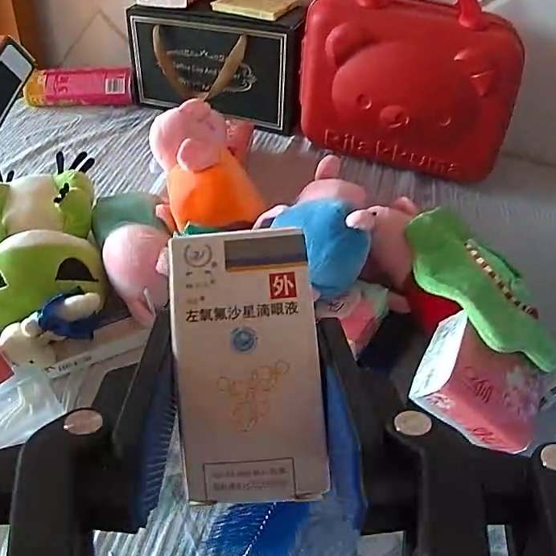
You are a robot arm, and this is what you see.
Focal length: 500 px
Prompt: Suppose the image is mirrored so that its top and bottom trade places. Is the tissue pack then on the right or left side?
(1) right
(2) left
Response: (1) right

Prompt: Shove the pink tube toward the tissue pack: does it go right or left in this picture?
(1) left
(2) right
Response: (2) right

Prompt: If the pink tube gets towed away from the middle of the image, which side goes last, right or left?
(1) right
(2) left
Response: (1) right

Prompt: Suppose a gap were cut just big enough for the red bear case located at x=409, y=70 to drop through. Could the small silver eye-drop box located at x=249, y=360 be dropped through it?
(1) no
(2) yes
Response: (2) yes

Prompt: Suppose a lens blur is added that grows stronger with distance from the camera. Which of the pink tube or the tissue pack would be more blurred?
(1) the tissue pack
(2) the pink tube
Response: (2) the pink tube

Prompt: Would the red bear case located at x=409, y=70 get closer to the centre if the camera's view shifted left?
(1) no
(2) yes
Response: (1) no

